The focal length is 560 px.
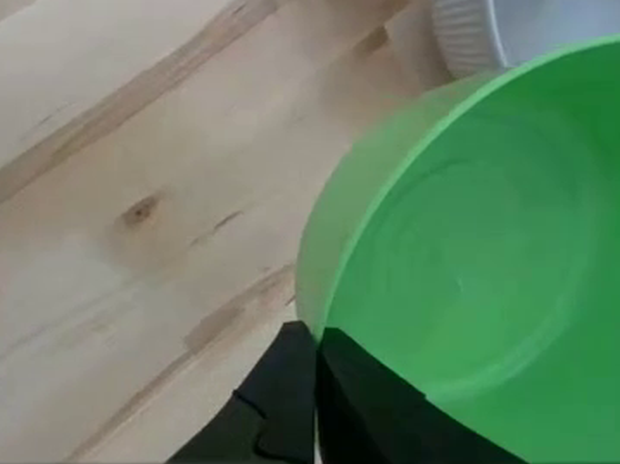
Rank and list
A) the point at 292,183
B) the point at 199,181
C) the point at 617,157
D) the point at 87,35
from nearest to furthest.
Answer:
the point at 617,157
the point at 87,35
the point at 199,181
the point at 292,183

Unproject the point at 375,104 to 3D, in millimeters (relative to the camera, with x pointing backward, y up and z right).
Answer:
(-297, 66, 33)

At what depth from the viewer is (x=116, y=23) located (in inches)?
9.01

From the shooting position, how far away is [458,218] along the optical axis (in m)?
0.155

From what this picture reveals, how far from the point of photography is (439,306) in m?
0.162

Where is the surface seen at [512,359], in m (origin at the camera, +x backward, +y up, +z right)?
(-0.173, -0.039, 0.060)

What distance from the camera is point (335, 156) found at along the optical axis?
289 mm

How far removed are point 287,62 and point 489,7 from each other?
0.299 ft

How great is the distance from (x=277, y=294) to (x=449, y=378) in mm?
130

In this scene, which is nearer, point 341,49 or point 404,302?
point 404,302

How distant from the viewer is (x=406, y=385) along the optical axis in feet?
0.260

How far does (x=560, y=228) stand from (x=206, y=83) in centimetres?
15.9

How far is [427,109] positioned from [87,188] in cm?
16.8

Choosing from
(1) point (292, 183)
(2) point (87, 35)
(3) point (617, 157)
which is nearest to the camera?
(3) point (617, 157)

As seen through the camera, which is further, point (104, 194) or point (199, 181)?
point (199, 181)

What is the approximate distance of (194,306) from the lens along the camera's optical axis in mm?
263

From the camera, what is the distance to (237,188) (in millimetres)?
265

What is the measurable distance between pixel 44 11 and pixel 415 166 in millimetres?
166

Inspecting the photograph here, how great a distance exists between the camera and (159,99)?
24.1cm

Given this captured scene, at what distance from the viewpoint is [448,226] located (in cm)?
15.5

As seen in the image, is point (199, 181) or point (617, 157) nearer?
point (617, 157)

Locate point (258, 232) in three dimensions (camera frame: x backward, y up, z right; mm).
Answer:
(-274, 0, -26)

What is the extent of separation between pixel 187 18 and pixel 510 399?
0.196m
